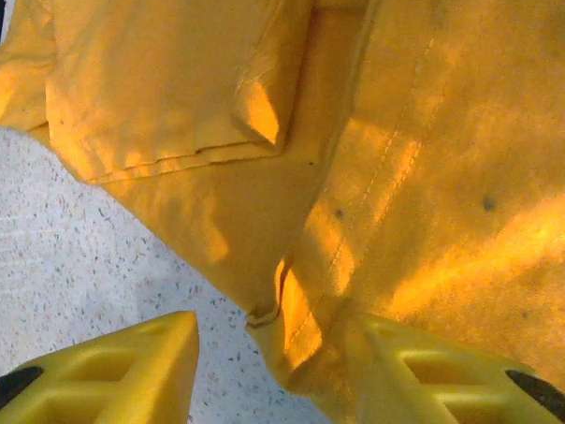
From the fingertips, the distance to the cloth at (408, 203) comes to 0.049 m.
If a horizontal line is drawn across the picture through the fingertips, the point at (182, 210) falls above it.
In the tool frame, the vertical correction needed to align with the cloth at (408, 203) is 0.029 m up.
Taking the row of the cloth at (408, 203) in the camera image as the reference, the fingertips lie below it.
